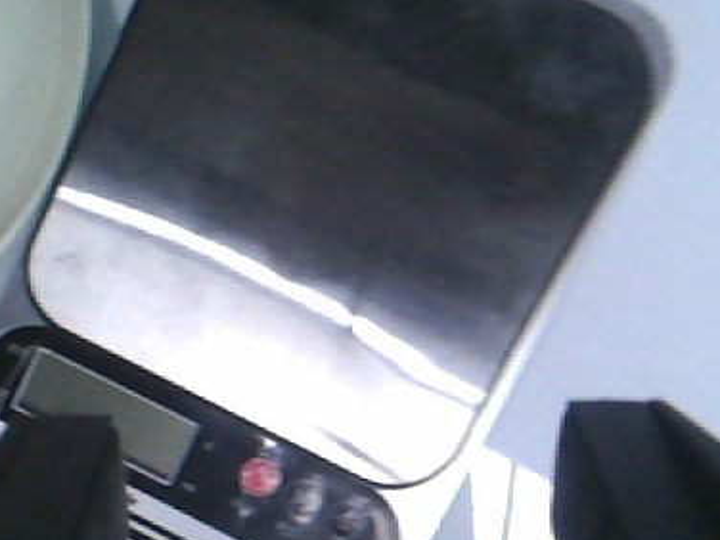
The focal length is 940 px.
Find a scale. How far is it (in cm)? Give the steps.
Pixel: (362, 123)
Opposite edges: (81, 128), (524, 350)
Size in the image = √((524 − 81)² + (350 − 128)²) = 496 px
Physical size ≈ 13.5 cm
Depth = focal length × physical size / size in the image = 940 × 13.5 / 496 = 25.6 cm
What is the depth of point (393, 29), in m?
0.25
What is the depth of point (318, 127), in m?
0.25
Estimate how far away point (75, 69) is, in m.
0.27
